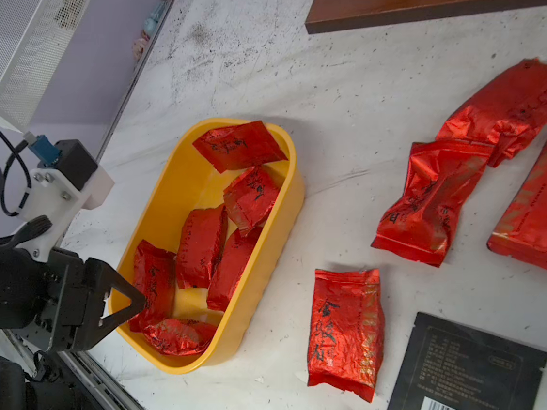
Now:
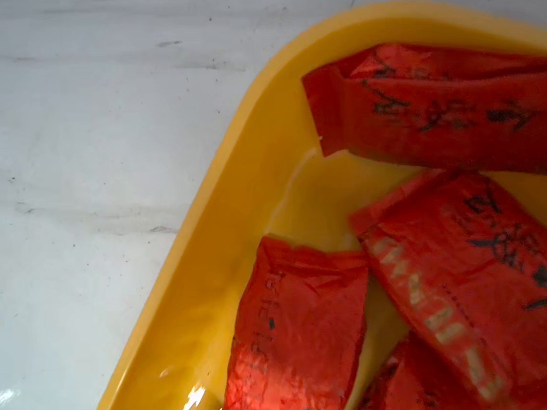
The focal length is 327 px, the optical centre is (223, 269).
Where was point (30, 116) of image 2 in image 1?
[112, 202]
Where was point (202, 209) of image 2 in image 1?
[159, 193]
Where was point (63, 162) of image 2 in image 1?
[125, 215]
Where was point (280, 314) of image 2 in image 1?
[197, 232]
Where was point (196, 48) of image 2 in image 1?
hidden
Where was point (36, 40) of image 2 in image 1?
[115, 172]
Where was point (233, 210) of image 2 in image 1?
[176, 198]
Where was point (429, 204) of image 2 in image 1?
[242, 179]
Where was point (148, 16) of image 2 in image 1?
[156, 151]
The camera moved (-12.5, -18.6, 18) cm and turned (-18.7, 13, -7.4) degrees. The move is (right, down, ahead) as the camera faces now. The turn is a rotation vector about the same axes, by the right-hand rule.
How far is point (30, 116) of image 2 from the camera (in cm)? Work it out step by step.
In image 1: (112, 202)
Lens distortion: small, but non-square pixels can throw off triangulation
Estimated depth ≈ 23.2 cm
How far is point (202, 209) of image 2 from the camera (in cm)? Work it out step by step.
In image 1: (159, 193)
Lens distortion: small
With the camera's turn undone = (159, 193) rotated by (18.7, -13, 7.4) degrees = (80, 39)
Shift in y = 39 - 209 = -170 px
Pixels from centre = 39 - 269 = -230 px
Depth = (focal length × move down - pixels from centre × move ahead) / shift = (327 × (-18.6) - (-230) × 18) / (-170) = (-6082.2 - (-4140)) / (-170) = -1942.2 / (-170) = 11.4 cm
